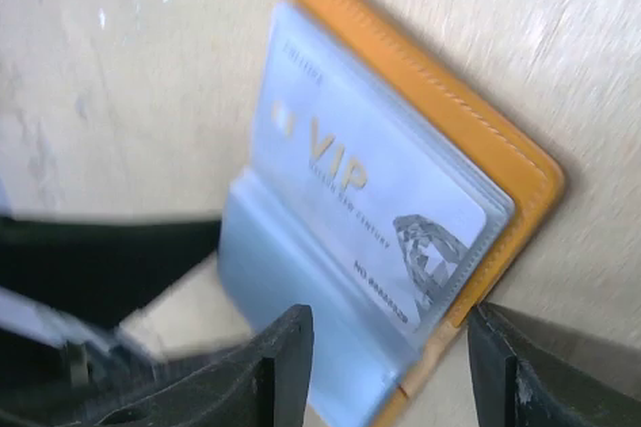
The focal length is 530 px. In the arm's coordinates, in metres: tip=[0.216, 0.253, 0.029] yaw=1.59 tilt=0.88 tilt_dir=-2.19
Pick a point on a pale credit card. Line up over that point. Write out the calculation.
Pale credit card: at (404, 212)
Going straight down, the gripper lands at: (410, 305)
Gap right in the image ~ -0.001 m
Gap up in the image ~ 0.028 m
Image right, in the arm's axes = (cos(yaw), sin(yaw)) = (cos(1.59), sin(1.59)) = (-0.019, 1.000)
Image up, in the arm's axes = (-sin(yaw), cos(yaw)) = (-1.000, -0.019)
Move = gap right * image right + gap up * image up = -0.001 * (-0.019, 1.000) + 0.028 * (-1.000, -0.019) = (-0.028, -0.002) m
Target = tip + move = (0.216, 0.253) + (-0.028, -0.002) = (0.188, 0.251) m
Distance to move = sqrt((-0.028)**2 + (-0.002)**2) = 0.028 m
Already lined up (within 0.02 m)? 0.028 >= 0.02, so no
